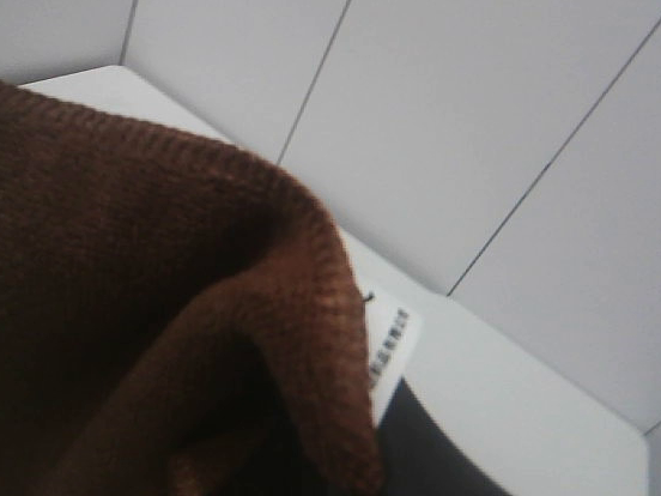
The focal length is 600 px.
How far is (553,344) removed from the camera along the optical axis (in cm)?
66.8

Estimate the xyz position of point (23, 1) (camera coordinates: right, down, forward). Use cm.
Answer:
(-30.8, -24.8, 61.4)

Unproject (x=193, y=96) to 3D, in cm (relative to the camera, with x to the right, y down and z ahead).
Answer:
(-17.1, -18.9, 75.3)

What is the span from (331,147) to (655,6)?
34.7 cm

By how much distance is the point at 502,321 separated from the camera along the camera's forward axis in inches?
27.04

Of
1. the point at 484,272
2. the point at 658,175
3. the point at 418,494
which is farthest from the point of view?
the point at 484,272

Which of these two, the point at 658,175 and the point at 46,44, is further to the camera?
the point at 46,44

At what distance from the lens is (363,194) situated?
69.7 centimetres

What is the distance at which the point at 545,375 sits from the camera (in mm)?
678

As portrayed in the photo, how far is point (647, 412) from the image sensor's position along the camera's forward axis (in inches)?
25.67

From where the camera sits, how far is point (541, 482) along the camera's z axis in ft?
1.854

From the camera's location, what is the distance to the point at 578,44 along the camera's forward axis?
0.517m

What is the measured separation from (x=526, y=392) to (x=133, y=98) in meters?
0.570

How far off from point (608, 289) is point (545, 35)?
0.859ft

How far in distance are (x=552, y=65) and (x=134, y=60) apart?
51.5 cm

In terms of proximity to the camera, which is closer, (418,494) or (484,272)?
(418,494)

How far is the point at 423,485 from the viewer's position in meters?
0.070

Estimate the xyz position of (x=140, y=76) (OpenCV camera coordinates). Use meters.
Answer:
(-0.246, -0.223, 0.786)

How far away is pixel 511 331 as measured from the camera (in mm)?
686

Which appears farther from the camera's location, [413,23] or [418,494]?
[413,23]

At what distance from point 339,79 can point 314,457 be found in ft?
1.985

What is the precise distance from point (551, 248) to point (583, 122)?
13.6cm

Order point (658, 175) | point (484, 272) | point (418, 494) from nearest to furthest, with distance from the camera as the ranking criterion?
point (418, 494) → point (658, 175) → point (484, 272)
